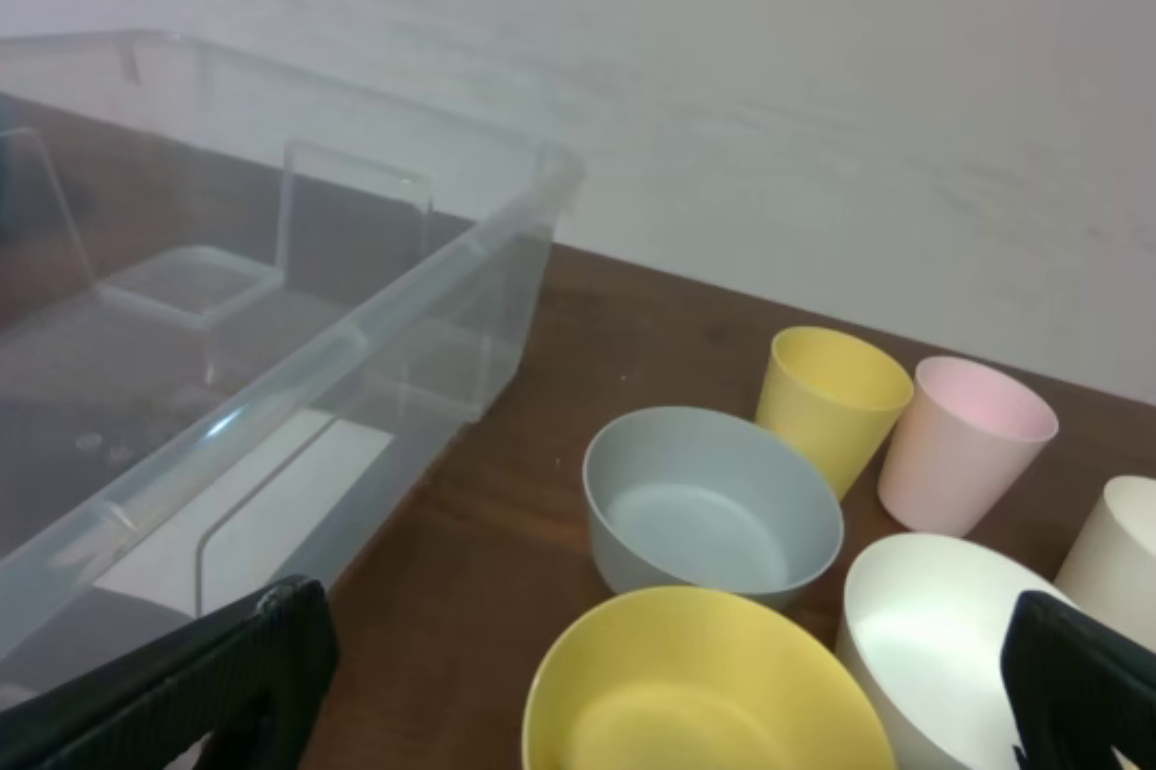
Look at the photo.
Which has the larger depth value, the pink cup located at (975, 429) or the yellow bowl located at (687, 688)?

The pink cup.

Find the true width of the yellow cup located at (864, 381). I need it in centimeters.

6.8 centimetres.

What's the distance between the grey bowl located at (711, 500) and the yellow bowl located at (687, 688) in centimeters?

11.6 centimetres.

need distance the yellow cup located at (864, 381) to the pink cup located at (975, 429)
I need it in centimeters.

6.6 centimetres.

